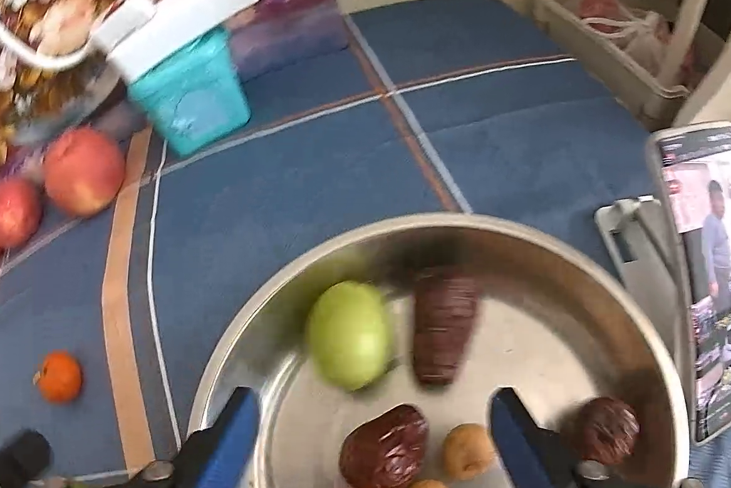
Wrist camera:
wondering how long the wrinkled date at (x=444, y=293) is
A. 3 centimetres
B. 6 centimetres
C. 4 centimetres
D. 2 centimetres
B
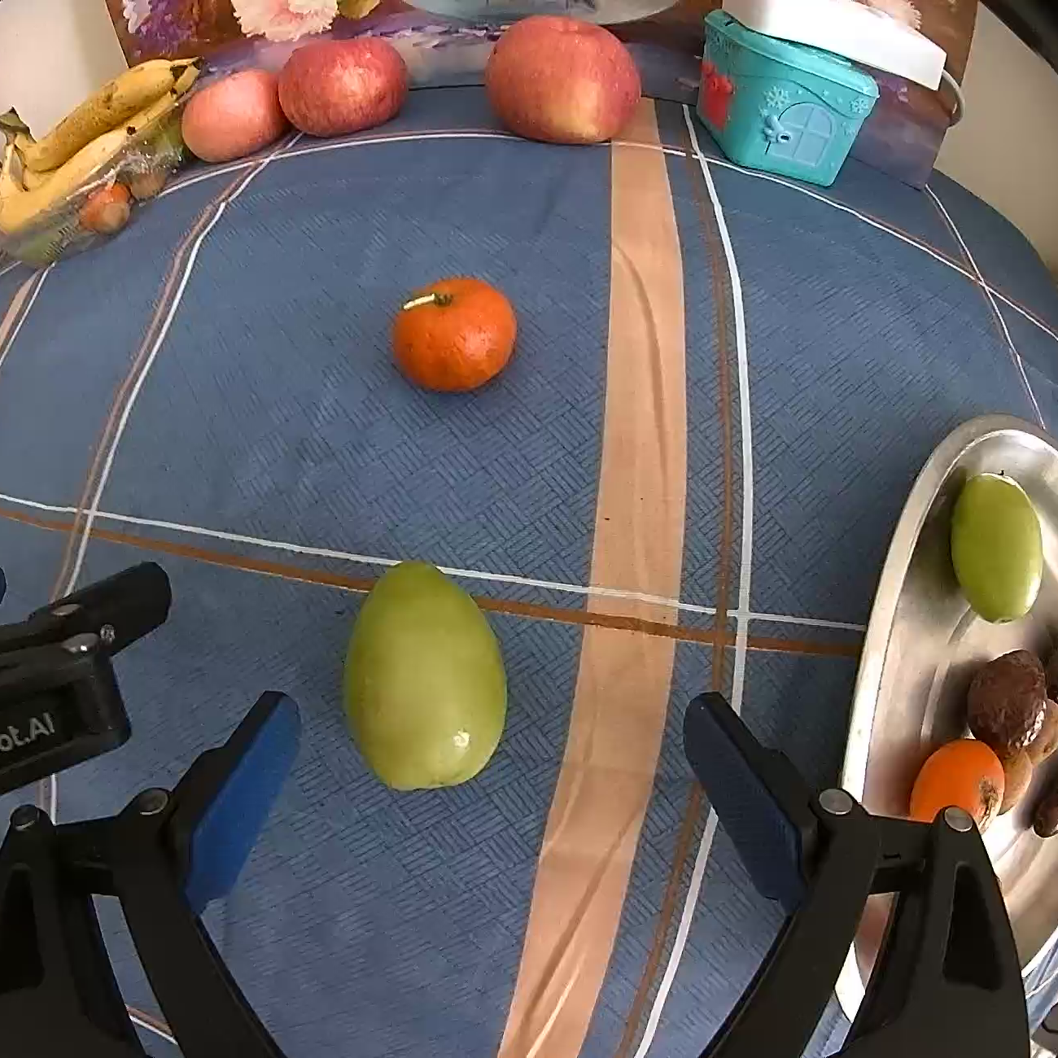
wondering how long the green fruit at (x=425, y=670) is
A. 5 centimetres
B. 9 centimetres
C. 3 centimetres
A
